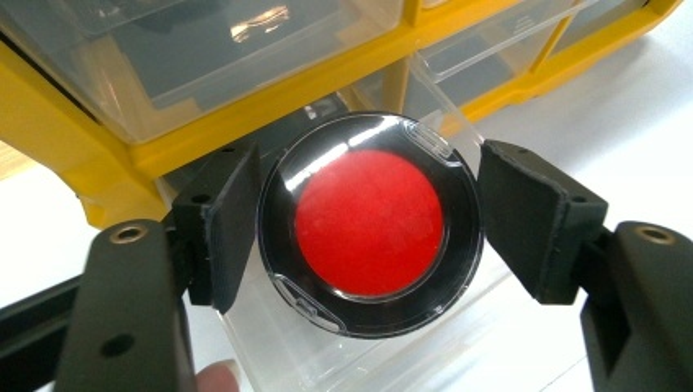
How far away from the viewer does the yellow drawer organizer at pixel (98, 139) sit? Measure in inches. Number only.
4.1
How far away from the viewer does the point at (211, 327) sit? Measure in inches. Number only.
8.3
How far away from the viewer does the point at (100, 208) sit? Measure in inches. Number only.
4.7
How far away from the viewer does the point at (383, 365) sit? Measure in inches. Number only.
7.9
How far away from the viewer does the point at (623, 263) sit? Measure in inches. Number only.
2.5
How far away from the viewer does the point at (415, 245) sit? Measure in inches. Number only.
3.5
